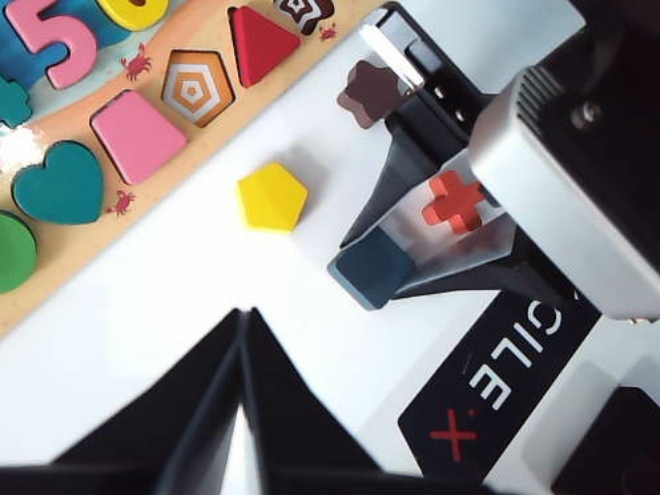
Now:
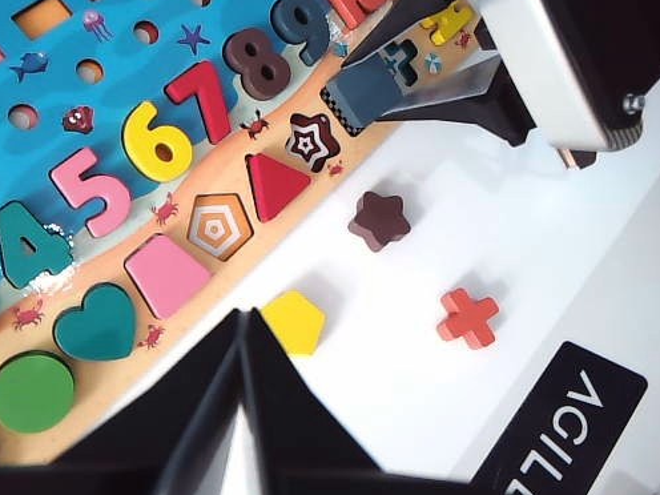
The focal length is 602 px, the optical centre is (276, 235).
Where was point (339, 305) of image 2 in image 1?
[324, 181]
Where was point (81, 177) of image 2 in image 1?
[40, 17]
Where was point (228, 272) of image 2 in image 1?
[206, 139]
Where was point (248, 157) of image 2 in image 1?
[231, 10]
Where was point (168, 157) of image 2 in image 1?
[140, 1]
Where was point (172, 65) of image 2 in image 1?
out of view
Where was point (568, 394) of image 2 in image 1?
hidden
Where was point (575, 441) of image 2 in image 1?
[548, 331]
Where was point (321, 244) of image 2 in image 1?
[307, 115]
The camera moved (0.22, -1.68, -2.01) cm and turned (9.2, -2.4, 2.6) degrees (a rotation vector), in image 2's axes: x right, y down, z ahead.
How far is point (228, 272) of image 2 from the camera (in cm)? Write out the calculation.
Match in image 1: (206, 139)
Lens distortion: small
Without the rotation = (206, 139) rotated by (-9.2, 2.4, -2.6) degrees = (230, 239)
Parallax in y = 239 − 272 = -33 px
Pixels from centre = 239 − 235 = 4 px
Depth = (focal length × move down − pixels from centre × move ahead) ÷ parallax = (602 × (-1.68) − 4 × (-2.01)) ÷ (-33) = (-1011.36 − (-8.04)) ÷ (-33) = -1003.32 ÷ (-33) = 30.4 cm
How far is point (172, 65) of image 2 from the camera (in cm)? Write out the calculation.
Match in image 1: out of view, so can't triangulate
Depth by eye ≈ 31.3 cm
